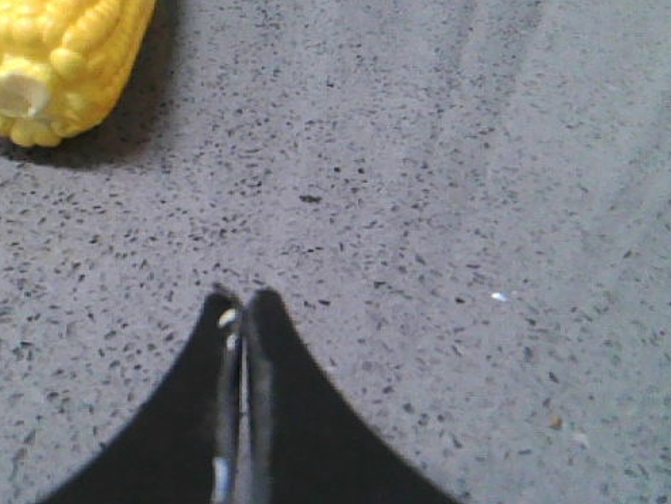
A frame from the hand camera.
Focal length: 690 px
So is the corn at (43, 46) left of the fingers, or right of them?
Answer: Left
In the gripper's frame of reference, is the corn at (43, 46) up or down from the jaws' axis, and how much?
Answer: Up 0.033 meters
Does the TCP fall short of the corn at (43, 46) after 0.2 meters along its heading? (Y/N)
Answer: N
